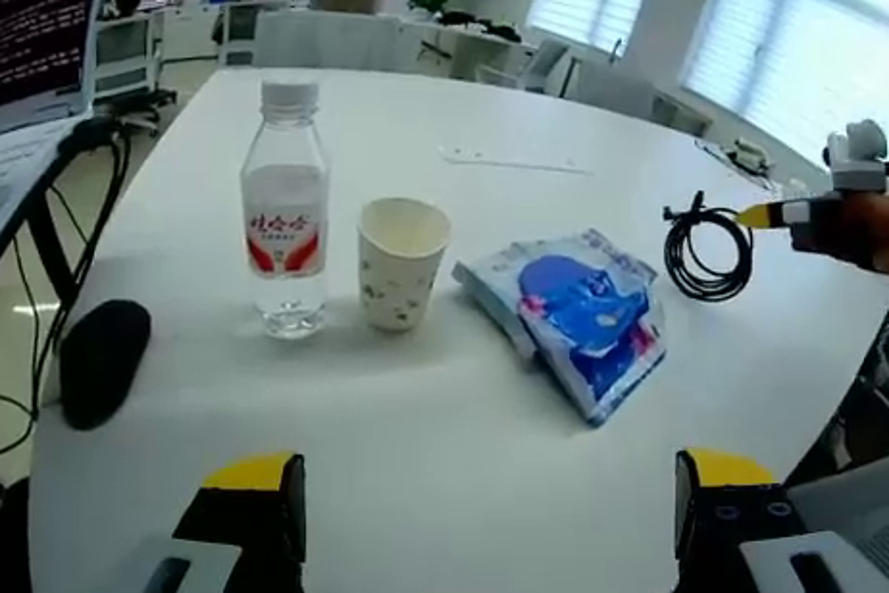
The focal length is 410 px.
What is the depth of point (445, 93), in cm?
92.2
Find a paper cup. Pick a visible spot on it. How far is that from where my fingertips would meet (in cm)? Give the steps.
Where the fingertips would meet: at (483, 438), depth: about 12.4 cm
Paper cup: at (405, 233), depth: about 28.9 cm
Forward = object depth - fingertip depth = 28.9 - 12.4 = 16.5 cm
Right of the fingertips: about -6.0 cm
Down from the fingertips: about -8.4 cm
Distance = sqrt(forward^2 + right^2 + down^2) = sqrt(16.5^2 + (-6.0)^2 + (-8.4)^2) = 19.5 cm
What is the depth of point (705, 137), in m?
2.52
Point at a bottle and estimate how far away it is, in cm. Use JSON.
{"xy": [283, 178], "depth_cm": 18.9}
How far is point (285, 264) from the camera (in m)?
0.22
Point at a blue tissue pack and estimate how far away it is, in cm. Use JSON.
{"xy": [576, 303], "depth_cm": 34.7}
